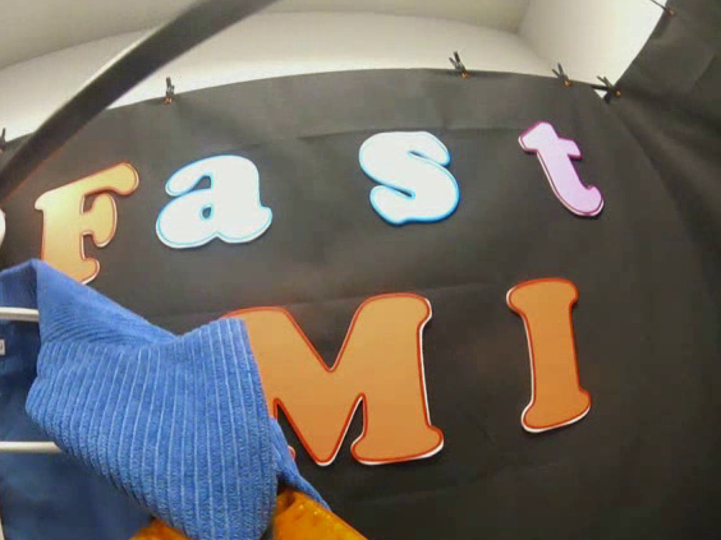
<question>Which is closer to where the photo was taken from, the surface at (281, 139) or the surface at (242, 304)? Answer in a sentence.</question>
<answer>Between the surface at (281, 139) and the surface at (242, 304), the lens is nearest to the surface at (242, 304).</answer>
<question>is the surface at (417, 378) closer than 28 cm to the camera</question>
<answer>Nope.</answer>
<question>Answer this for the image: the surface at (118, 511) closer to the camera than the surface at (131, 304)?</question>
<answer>Yep.</answer>
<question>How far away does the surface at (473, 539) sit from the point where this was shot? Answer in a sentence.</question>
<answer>The distance between the lens and the surface at (473, 539) is 52.0 cm.</answer>
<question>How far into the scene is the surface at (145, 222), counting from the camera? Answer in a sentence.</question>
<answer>The z-distance from the camera to the surface at (145, 222) is 76.2 cm.</answer>
